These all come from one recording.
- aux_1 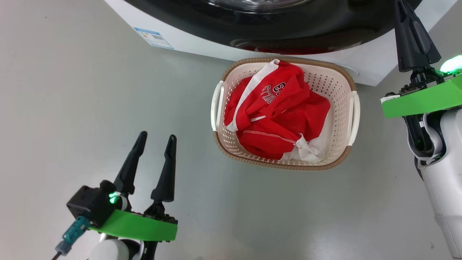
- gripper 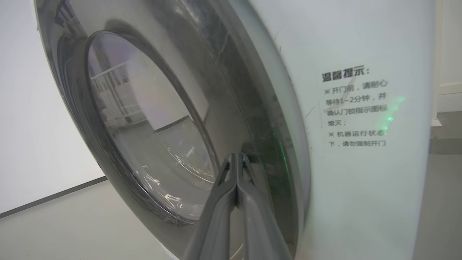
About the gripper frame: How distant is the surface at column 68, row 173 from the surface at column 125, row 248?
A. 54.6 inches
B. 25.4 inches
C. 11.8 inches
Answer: B
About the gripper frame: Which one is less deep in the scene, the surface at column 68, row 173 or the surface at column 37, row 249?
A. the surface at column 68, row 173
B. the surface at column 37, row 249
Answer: B
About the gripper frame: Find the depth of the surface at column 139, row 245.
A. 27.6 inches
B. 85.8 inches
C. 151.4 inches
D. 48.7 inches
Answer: A
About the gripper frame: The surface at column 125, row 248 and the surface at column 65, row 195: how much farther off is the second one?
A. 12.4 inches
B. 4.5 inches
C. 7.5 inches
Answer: A
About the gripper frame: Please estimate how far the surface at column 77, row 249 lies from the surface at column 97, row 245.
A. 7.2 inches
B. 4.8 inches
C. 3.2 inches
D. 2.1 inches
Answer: C
